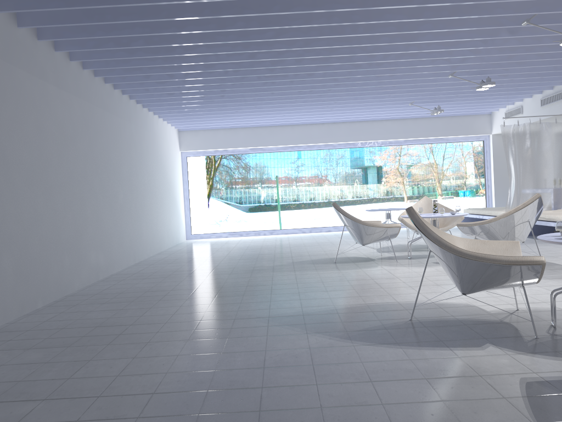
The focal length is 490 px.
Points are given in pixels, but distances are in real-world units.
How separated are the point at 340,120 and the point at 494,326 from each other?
27.3ft

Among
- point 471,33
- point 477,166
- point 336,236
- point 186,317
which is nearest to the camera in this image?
point 186,317

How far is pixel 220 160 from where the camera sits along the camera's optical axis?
12.7m

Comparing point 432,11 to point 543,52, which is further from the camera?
point 543,52

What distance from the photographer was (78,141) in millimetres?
5379

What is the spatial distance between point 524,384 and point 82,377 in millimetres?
2108

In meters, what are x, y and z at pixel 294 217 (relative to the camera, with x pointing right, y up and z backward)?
(0.35, -0.18, -12.73)

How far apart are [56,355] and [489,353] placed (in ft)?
8.03

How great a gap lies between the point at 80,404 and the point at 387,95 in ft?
24.3

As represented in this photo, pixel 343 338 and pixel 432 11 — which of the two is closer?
pixel 343 338

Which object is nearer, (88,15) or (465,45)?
(88,15)

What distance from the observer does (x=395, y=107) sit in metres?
9.46

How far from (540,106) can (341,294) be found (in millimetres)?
6801

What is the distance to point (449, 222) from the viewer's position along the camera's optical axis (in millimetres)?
7068

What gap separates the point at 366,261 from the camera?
607 cm

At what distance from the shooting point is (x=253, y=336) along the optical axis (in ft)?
10.1

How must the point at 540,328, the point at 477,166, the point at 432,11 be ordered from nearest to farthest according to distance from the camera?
1. the point at 540,328
2. the point at 432,11
3. the point at 477,166

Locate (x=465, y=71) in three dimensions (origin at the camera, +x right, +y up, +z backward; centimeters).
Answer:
(265, 200, -701)

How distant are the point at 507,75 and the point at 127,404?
23.8ft

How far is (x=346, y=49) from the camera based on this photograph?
5610 millimetres

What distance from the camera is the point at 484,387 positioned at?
2.10m

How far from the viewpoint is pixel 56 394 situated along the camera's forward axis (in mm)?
2289

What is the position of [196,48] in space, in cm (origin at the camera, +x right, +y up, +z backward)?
(-91, 175, -526)
